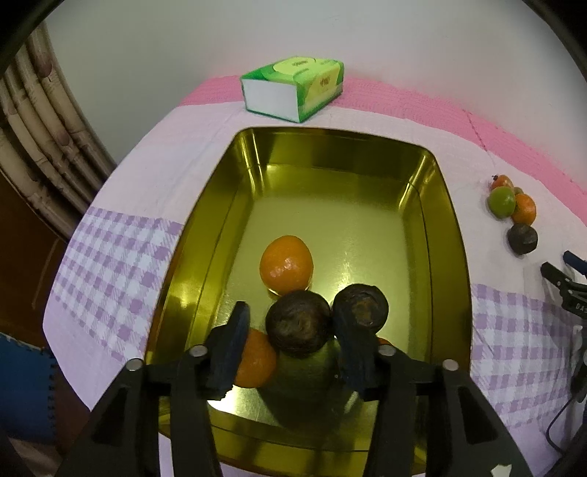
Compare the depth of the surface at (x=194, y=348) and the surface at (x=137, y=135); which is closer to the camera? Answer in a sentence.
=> The surface at (x=194, y=348) is closer to the camera.
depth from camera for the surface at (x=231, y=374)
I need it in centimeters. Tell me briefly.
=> Approximately 7.7 centimetres.
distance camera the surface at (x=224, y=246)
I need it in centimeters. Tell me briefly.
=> Somewhere near 17.4 centimetres.
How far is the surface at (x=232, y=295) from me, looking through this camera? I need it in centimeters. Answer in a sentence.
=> The surface at (x=232, y=295) sits about 15.7 centimetres away.
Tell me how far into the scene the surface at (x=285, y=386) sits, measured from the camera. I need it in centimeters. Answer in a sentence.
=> Its depth is about 12.6 centimetres.
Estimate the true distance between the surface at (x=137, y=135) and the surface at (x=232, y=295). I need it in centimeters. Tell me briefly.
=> Looks like 79.8 centimetres.
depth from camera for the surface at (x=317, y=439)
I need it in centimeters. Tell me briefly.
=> 10.6 centimetres or so.
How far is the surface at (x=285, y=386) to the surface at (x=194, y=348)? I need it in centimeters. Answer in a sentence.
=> The distance is about 7.7 centimetres.
